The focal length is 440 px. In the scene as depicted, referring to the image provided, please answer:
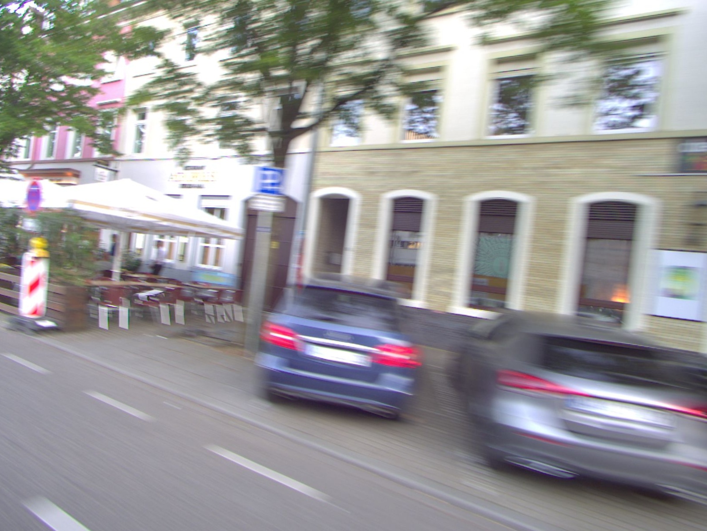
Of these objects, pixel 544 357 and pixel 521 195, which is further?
pixel 521 195

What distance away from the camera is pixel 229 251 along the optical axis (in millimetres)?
13863

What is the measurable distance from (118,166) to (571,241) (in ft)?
53.6

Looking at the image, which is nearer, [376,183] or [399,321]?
[399,321]

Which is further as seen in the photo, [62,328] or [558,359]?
[62,328]

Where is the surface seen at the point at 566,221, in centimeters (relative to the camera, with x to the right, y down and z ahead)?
(446, -89, 935)

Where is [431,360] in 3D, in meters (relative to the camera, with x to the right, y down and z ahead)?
(1.61, 1.90, 9.11)

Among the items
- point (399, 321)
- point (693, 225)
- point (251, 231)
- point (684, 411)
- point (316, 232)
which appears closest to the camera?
point (684, 411)

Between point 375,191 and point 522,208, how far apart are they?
11.9ft

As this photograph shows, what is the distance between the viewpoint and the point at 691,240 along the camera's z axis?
8.30 metres

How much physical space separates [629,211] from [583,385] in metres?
6.84

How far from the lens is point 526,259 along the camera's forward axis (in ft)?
31.7

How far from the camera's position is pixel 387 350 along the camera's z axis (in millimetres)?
4465

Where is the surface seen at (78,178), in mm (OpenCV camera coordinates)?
(-11940, -3636, 18560)

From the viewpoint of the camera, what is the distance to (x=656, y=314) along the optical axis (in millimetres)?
8475

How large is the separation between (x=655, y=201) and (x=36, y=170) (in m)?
23.1

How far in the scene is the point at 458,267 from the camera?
10.4m

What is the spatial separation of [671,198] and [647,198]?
38 centimetres

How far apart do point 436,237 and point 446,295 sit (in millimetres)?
1353

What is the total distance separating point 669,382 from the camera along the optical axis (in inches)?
140

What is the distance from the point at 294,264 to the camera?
12.6m

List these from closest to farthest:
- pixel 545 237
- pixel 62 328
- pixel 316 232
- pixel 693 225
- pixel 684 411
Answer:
pixel 684 411 → pixel 62 328 → pixel 693 225 → pixel 545 237 → pixel 316 232

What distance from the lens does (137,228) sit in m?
12.6
